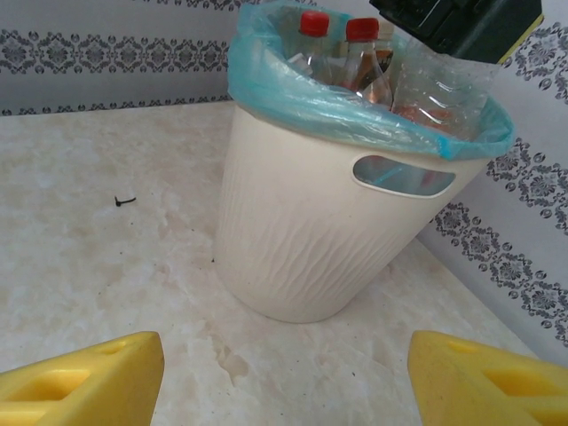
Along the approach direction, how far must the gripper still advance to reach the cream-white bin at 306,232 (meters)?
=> approx. 0.216 m
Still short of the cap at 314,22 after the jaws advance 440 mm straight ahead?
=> no
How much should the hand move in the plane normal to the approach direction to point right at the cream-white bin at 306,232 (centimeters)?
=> 2.1 cm to the right, 8.2 cm down
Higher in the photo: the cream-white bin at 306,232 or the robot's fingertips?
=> the cream-white bin at 306,232
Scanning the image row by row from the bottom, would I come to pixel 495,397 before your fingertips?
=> yes
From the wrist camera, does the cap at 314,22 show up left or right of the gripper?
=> right
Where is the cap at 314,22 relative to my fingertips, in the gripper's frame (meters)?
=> 0.032 m to the right, 0.097 m up, 0.343 m forward
